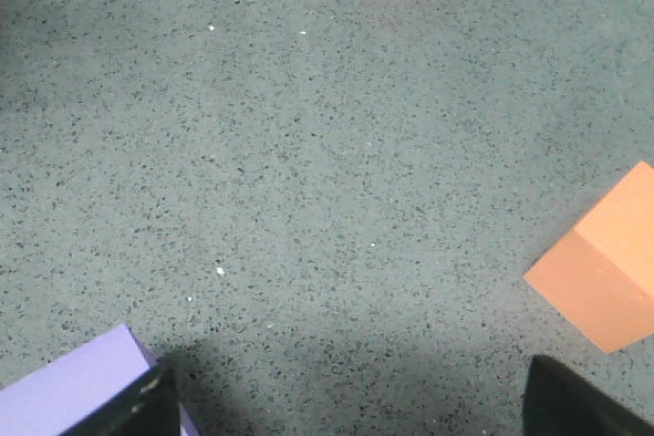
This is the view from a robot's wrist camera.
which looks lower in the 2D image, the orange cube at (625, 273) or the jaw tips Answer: In the 2D image, the jaw tips appear lower than the orange cube at (625, 273).
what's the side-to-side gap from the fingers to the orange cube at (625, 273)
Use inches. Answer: Probably 4.7 in to the right.
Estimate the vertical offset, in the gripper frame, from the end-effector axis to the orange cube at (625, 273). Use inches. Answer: It's 1.0 in down in the gripper's frame.
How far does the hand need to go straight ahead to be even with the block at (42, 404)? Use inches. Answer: Close to 2.6 in.
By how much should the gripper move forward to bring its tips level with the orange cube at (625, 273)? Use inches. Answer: 5.1 in ahead.
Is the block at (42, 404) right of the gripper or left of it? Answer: Left, as far as I can tell.
